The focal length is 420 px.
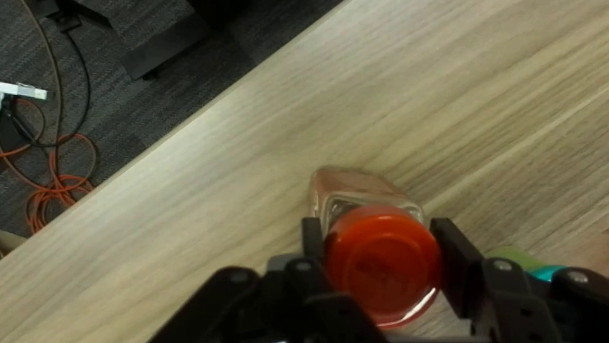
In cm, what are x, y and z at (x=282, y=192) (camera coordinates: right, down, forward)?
(-1.3, 1.3, 25.0)

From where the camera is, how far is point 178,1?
1206 millimetres

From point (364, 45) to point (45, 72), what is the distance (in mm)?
1275

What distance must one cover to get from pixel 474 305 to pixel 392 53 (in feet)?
0.508

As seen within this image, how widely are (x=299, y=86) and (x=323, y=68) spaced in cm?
1.7

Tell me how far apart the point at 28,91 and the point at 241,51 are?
0.620 meters

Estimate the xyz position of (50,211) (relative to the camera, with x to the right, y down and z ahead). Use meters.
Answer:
(-0.779, 0.122, 1.286)

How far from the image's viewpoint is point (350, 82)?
24.2cm

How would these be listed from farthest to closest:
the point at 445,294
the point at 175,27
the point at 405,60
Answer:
the point at 175,27
the point at 405,60
the point at 445,294

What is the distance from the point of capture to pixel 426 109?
0.246 meters

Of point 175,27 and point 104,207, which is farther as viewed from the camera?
point 175,27

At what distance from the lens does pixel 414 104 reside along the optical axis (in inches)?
9.67

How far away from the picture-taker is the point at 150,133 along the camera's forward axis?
4.129 feet

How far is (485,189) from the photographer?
0.256 metres

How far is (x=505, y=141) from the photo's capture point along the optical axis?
25.2 centimetres

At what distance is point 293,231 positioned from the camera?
255 millimetres

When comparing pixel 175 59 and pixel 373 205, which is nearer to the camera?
pixel 373 205
